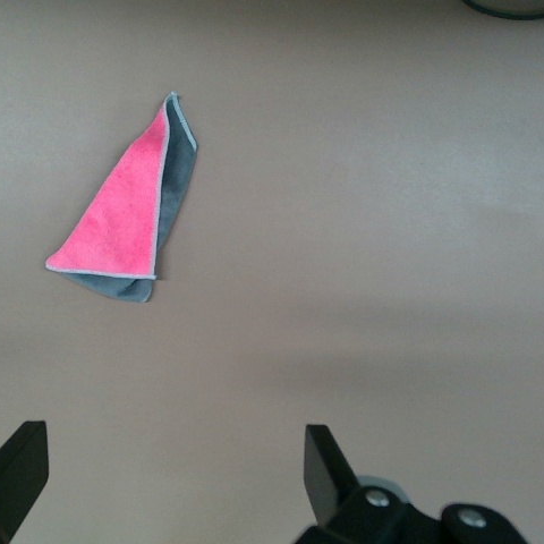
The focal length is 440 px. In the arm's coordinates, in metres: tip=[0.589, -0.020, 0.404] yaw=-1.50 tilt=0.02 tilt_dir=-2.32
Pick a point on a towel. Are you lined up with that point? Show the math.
Towel: at (109, 252)
Where the gripper would land: (193, 279)
Gap right in the picture ≈ -0.104 m
Gap up in the picture ≈ 0.038 m
Picture right, in the arm's axes = (cos(yaw), sin(yaw)) = (cos(-1.50), sin(-1.50)) = (0.071, -0.997)
Picture up, in the arm's axes = (-sin(yaw), cos(yaw)) = (0.997, 0.071)
Move = gap right × picture right + gap up × picture up = -0.104 × (0.071, -0.997) + 0.038 × (0.997, 0.071) = (0.031, 0.106) m
New position = tip + move = (0.589, -0.020) + (0.031, 0.106) = (0.620, 0.086) m
Length of the move = √(0.031² + 0.106²) = 0.110 m
Lined up (within 0.02 m)? 0.110 ≥ 0.02, so no
